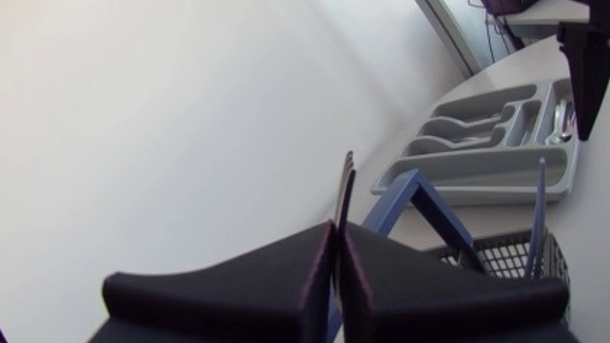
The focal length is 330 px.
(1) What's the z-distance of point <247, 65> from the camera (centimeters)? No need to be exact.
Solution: 76
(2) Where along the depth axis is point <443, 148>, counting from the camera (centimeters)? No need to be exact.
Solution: 59
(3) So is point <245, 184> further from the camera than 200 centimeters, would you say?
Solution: no
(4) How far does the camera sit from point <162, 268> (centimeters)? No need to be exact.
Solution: 61
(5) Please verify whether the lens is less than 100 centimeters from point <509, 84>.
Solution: yes
